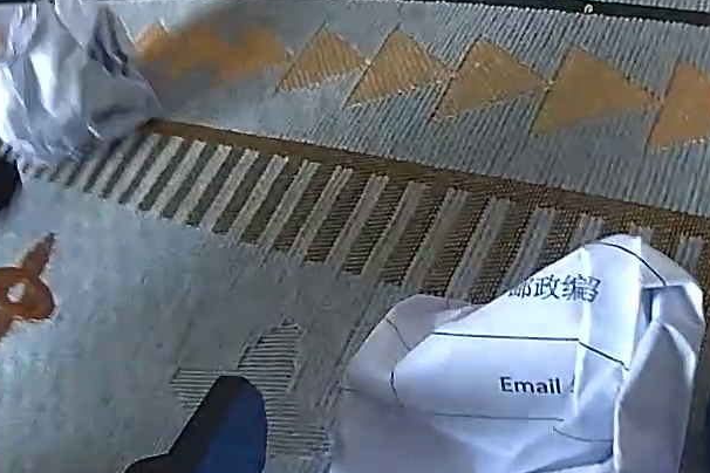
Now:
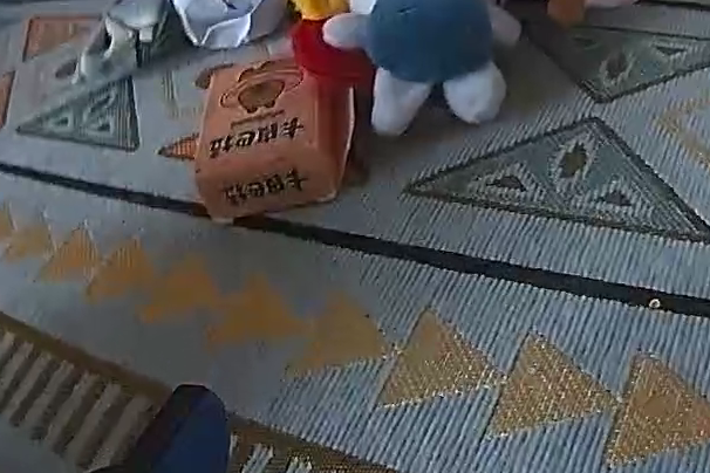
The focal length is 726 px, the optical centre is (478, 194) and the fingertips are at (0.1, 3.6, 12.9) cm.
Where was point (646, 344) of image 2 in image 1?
[578, 40]
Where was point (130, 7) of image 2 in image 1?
out of view
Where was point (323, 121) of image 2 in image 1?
out of view
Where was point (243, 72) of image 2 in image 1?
out of view
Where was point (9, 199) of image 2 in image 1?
[55, 19]
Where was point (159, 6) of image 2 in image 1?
out of view
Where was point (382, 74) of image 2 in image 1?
out of view
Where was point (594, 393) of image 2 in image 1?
[529, 79]
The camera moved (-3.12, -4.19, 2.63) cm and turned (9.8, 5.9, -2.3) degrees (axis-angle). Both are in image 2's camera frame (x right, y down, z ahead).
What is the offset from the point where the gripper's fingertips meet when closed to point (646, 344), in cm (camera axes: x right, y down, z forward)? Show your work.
Same point in image 1: (578, 40)
Lens distortion: small
Without the rotation = (578, 40) rotated by (-9.8, -5.9, 2.3) degrees = (505, 170)
Shift in y = 170 - 344 = -174 px
Pixels from centre = 170 - 194 = -24 px
Depth = (focal length × move down - pixels from centre × move ahead) / shift = (726 × (-4.19) - (-24) × 2.63) / (-174) = (-3041.94 - (-63.12)) / (-174) = -2978.82 / (-174) = 17.1 cm
Right of the camera ≈ 4.1 cm
Down from the camera ≈ 3.7 cm
From the fingertips = (right, down, depth) - fingertips = (4.1, 3.7, 17.1) - (0.1, 3.6, 12.9) = (4.0, 0.1, 4.2) cm
If I closed now, would that point be between the fingertips? no
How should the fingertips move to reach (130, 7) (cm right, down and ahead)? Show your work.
Same point in image 1: out of view, so can't triangulate
Depth by eye ≈ 27.0 cm
Right of the camera ≈ -14.5 cm
Down from the camera ≈ -7.8 cm
From the fingertips = (right, down, depth) - fingertips = (-14.5, -7.8, 27.0) - (0.1, 3.6, 12.9) = (-14.6, -11.4, 14.1) cm
If I closed now, would that point be between the fingertips? no
